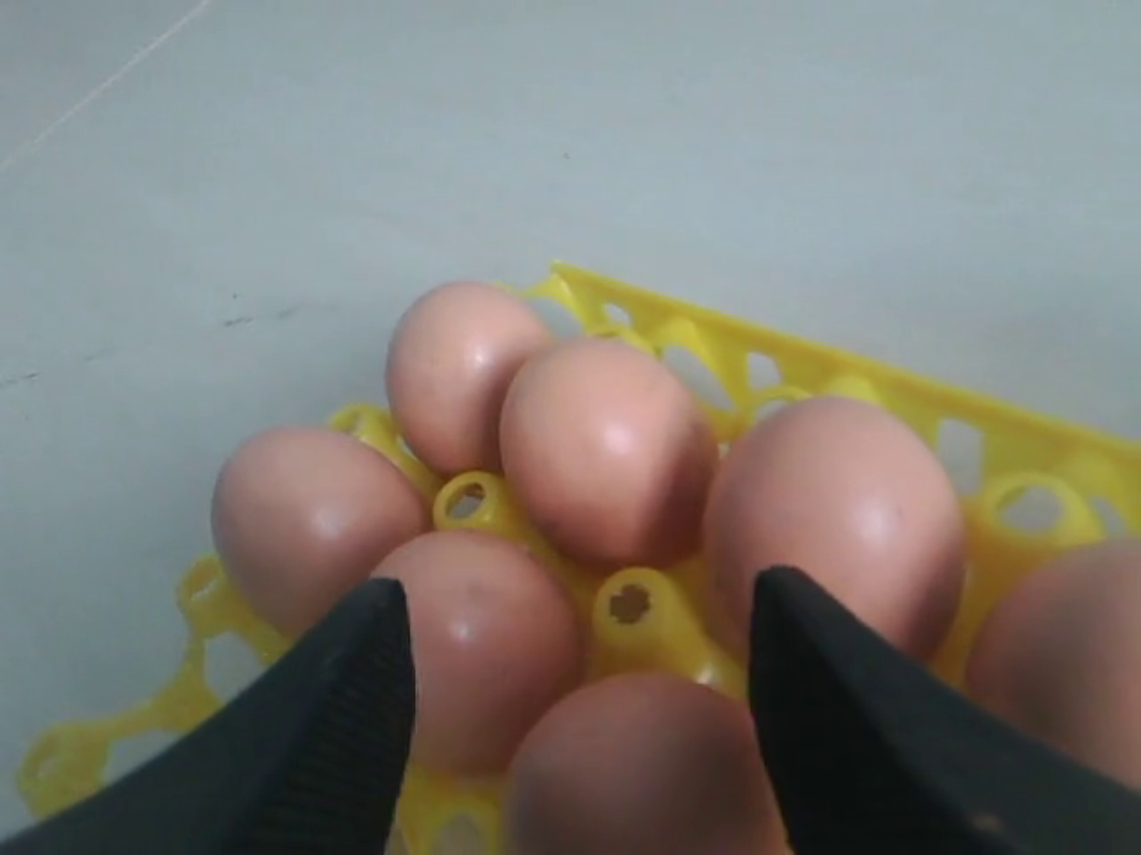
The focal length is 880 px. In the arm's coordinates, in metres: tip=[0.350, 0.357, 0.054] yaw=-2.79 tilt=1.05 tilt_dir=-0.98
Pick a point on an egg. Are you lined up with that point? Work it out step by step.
Egg: pixel (633, 768)
Spot straight below the gripper: (605, 667)
Offset right in the image ≈ 0.005 m
Offset up in the image ≈ -0.015 m
Image right, in the arm's axes = (cos(yaw), sin(yaw)) = (cos(-2.79), sin(-2.79)) = (-0.939, -0.344)
Image up, in the arm's axes = (-sin(yaw), cos(yaw)) = (0.344, -0.939)
Move = offset right · image right + offset up · image up = 0.005 · (-0.939, -0.344) + (-0.015) · (0.344, -0.939) = (-0.010, 0.012) m
New position = tip + move = (0.350, 0.357) + (-0.010, 0.012) = (0.340, 0.369) m
Length of the move = √((-0.010)² + 0.012²) = 0.016 m
Lined up (within 0.02 m)? 0.016 < 0.02, so yes
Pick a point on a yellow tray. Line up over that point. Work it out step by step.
Yellow tray: pixel (803, 366)
Spot straight below the gripper: (605, 667)
Offset right in the image ≈ 0.034 m
Offset up in the image ≈ 0.077 m
Image right, in the arm's axes = (cos(yaw), sin(yaw)) = (cos(-2.79), sin(-2.79)) = (-0.939, -0.344)
Image up, in the arm's axes = (-sin(yaw), cos(yaw)) = (0.344, -0.939)
Move = offset right · image right + offset up · image up = 0.034 · (-0.939, -0.344) + 0.077 · (0.344, -0.939) = (-0.005, -0.084) m
New position = tip + move = (0.350, 0.357) + (-0.005, -0.084) = (0.345, 0.273) m
Length of the move = √((-0.005)² + (-0.084)²) = 0.084 m
Lined up before moving (within 0.02 m)? 0.084 ≥ 0.02, so no
